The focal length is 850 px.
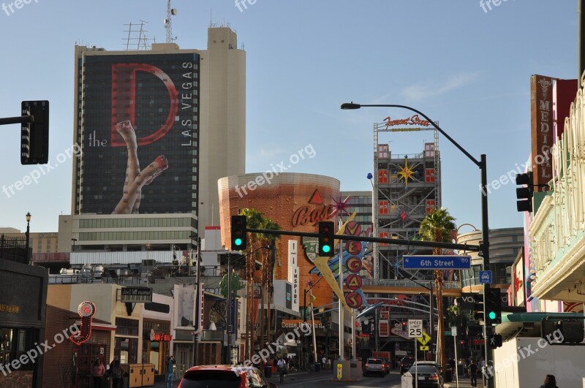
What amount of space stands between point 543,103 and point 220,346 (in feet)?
129

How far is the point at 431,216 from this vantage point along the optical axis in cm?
6500

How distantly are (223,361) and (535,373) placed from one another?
40.8m

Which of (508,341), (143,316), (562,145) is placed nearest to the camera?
(562,145)

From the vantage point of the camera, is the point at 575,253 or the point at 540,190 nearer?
the point at 575,253

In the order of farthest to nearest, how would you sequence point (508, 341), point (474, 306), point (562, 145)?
point (508, 341) > point (474, 306) > point (562, 145)

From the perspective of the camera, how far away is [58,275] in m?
73.2

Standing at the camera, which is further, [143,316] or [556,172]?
[143,316]

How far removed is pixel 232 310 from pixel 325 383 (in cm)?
1565

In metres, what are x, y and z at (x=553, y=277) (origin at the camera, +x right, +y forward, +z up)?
(6.78, 22.00, -2.17)

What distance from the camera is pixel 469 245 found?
26141 millimetres

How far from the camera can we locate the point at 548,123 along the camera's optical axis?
41.9 meters

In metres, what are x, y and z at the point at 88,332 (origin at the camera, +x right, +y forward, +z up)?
(-10.07, 41.69, -6.85)

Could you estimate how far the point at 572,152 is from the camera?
59.3 ft

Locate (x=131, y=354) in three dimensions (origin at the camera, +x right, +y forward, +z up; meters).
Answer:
(-9.94, 52.41, -9.92)

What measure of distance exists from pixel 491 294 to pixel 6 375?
787 inches

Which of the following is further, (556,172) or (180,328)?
(180,328)

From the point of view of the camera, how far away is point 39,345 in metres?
36.5

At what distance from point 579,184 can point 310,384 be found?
41049 millimetres

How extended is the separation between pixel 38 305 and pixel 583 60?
2519cm

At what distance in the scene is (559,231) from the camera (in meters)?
22.7

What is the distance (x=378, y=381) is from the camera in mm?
63406

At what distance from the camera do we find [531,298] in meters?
49.3
